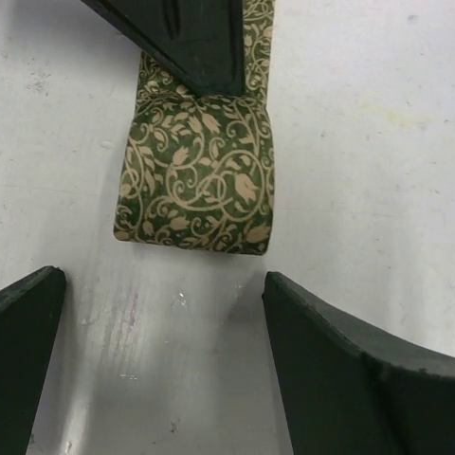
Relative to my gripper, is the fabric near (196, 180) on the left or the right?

Right.

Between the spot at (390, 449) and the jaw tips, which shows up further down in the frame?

The spot at (390, 449).

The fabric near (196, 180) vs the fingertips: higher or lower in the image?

Higher.

